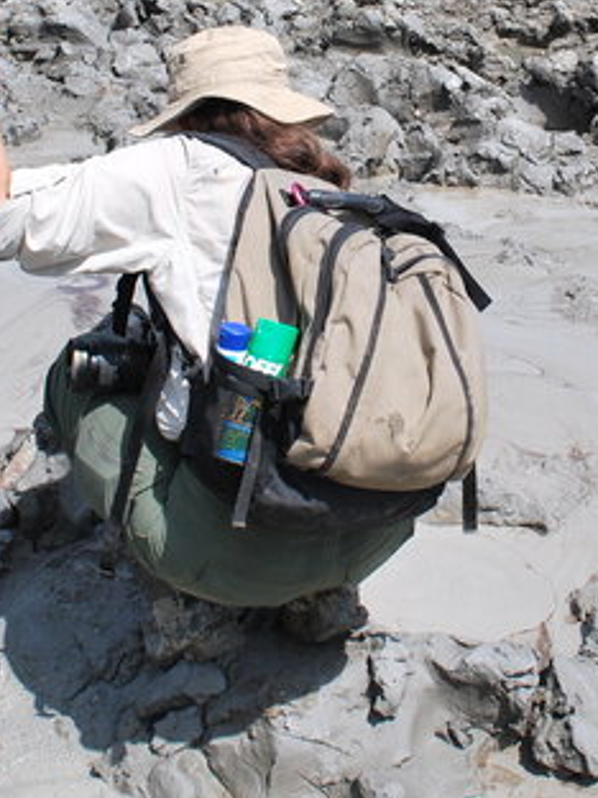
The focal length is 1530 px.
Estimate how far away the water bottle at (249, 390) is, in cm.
232.0
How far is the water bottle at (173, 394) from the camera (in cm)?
248.8
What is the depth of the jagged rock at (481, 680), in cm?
283.0
